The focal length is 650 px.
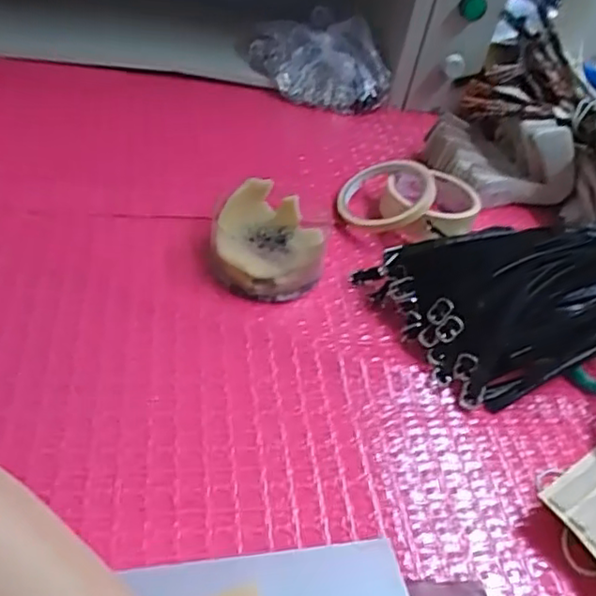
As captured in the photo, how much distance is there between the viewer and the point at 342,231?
0.601 m

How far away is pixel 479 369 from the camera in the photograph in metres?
0.467

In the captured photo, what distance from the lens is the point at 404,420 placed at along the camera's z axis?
44.5 centimetres

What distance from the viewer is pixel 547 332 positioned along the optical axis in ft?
1.545

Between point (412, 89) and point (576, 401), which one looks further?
point (412, 89)

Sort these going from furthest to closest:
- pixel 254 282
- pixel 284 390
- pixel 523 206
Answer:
pixel 523 206, pixel 254 282, pixel 284 390

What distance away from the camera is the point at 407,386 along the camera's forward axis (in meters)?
0.469

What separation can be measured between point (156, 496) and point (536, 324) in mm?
287

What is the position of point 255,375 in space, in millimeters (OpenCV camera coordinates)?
(-29, 53, 444)

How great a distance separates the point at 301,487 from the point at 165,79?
1.837 ft

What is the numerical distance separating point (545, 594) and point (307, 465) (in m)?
0.152

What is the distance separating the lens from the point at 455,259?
49.5 centimetres

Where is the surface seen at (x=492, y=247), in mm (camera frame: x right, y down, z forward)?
(149, -39, 497)

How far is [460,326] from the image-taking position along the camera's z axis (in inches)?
18.79

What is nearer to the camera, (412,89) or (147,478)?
(147,478)

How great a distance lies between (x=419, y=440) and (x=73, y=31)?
0.767 meters

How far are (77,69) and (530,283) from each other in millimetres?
582

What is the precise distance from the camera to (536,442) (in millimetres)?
453

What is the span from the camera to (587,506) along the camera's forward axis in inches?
16.03

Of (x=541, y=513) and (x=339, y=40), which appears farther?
(x=339, y=40)

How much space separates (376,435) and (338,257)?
0.185 metres

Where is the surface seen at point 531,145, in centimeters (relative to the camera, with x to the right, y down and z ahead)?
(23.3, -15.2, 64.3)

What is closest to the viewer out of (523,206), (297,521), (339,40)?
(297,521)
